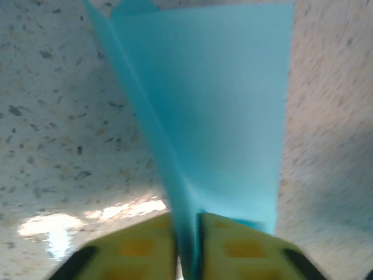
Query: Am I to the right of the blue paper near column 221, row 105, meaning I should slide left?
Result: no
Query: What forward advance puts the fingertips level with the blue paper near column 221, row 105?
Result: I'd say 0.052 m.
